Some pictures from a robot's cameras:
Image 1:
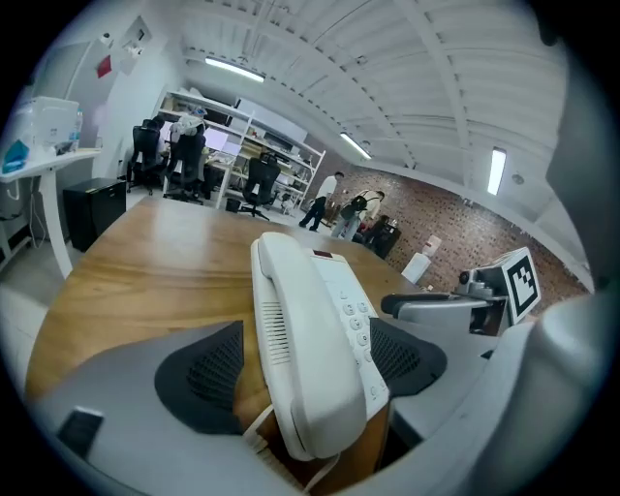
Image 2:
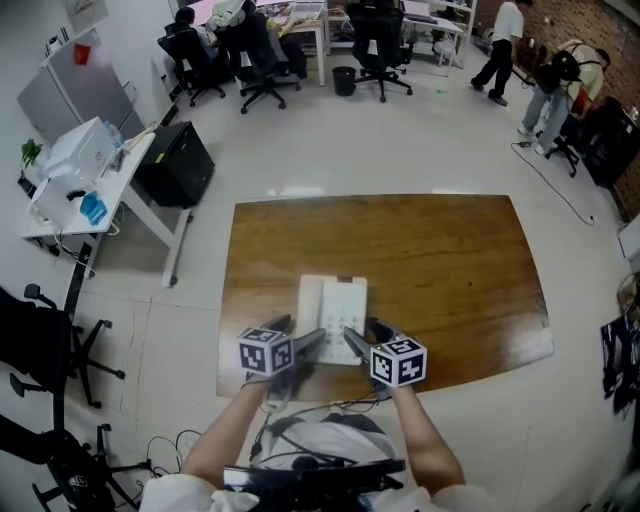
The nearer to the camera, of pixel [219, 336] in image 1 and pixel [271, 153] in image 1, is pixel [219, 336] in image 1.
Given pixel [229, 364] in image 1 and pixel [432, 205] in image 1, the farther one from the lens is pixel [432, 205] in image 1.
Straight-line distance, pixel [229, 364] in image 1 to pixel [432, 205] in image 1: 3.94 meters.
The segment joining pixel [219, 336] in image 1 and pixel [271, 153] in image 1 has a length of 3.87 meters.
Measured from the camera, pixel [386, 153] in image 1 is 3.34 meters away.
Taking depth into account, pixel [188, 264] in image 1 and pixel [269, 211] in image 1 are 3.28 meters apart.
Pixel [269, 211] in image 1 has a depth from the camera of 3.27 meters.
